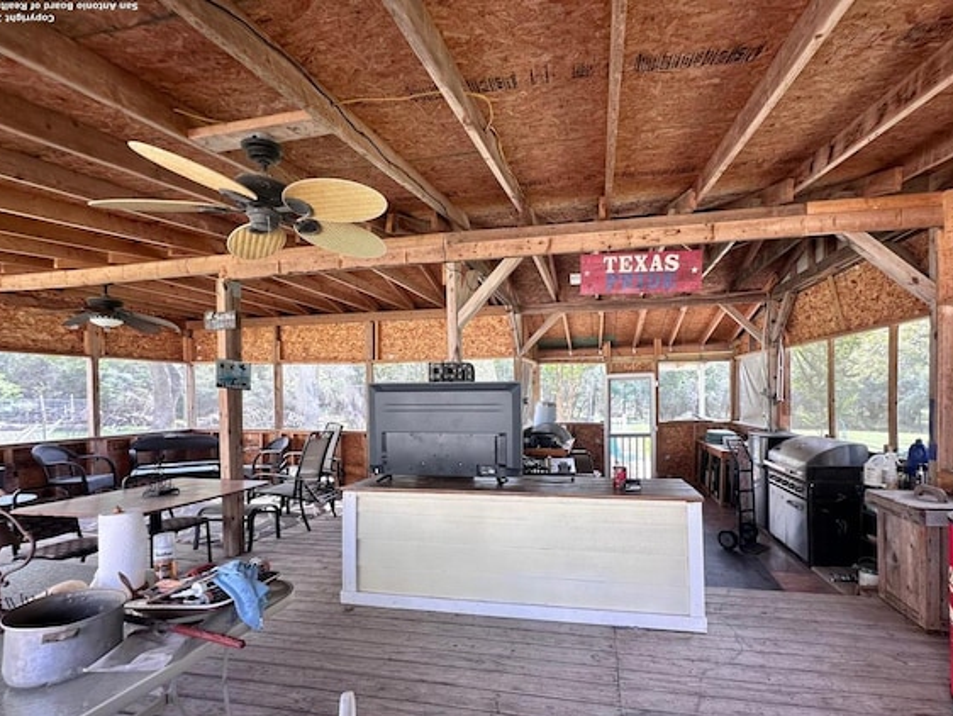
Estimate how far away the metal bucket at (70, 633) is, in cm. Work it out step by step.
Opposite edges: (3, 638), (123, 638)
Real size ≈ 29.6 cm
Size in pixels = 123 − 3 = 120 px
Focal length ≈ 460 px
Depth = focal length × real size ÷ size in pixels = 460 × 29.6 ÷ 120 = 113.5 cm
